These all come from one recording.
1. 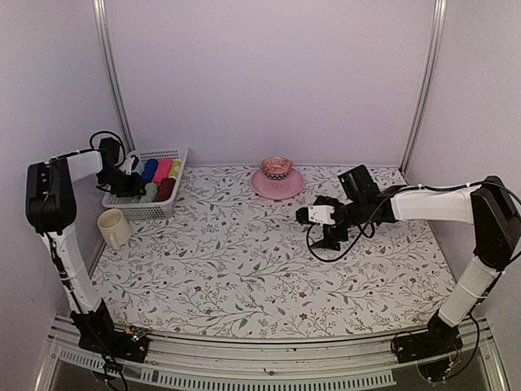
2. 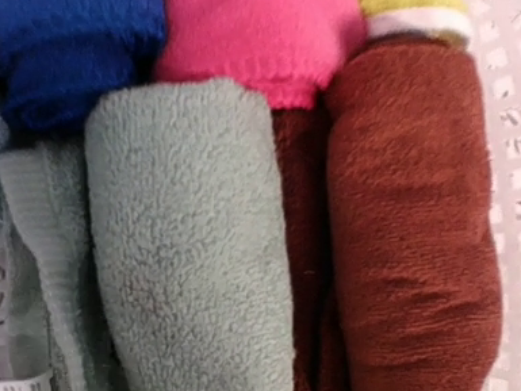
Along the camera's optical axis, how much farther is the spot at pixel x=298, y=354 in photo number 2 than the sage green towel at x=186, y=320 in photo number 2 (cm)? 4
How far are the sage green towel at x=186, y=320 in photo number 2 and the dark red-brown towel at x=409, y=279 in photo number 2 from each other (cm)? 6
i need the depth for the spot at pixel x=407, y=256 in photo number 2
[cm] 12
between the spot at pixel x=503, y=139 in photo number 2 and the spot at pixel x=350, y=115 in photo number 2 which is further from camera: spot at pixel x=503, y=139 in photo number 2
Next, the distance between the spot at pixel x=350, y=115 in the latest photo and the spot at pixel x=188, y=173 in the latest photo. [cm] 5
